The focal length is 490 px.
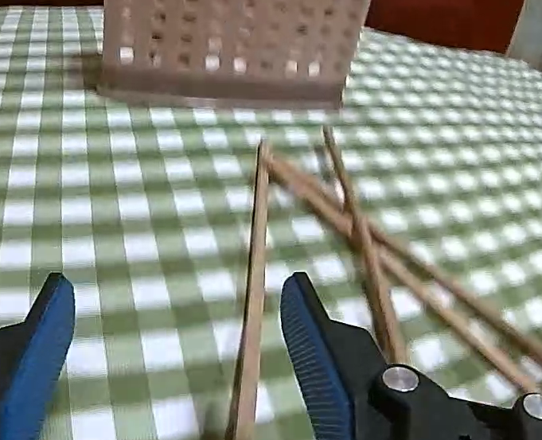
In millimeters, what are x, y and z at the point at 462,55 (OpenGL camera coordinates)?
(256, 203, -580)

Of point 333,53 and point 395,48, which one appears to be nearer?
point 333,53

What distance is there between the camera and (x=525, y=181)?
360mm

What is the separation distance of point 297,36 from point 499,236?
188 mm

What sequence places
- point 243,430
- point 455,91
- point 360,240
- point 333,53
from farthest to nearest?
1. point 455,91
2. point 333,53
3. point 360,240
4. point 243,430

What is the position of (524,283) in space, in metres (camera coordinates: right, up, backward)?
(0.152, -0.041, -0.262)

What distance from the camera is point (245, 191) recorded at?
27.0 cm

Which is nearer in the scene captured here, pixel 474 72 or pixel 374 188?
pixel 374 188

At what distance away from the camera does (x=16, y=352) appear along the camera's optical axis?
8.3cm

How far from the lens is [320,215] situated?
0.27 meters

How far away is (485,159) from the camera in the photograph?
14.54 inches

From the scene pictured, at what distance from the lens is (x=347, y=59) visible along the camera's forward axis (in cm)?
34.4

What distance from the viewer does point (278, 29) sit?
30.7 cm

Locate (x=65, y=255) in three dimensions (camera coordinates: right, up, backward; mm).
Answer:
(-91, -17, -205)

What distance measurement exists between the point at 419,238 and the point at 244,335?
0.421 feet

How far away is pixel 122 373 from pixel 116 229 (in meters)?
0.08

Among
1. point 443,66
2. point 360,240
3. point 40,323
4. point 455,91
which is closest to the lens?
point 40,323

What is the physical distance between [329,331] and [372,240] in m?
0.16

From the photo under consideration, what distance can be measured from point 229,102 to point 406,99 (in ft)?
0.58

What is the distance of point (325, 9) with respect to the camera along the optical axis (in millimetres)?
307

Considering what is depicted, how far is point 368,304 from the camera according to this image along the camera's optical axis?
0.742ft

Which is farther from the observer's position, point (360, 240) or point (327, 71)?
point (327, 71)

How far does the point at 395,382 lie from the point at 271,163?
0.22 meters
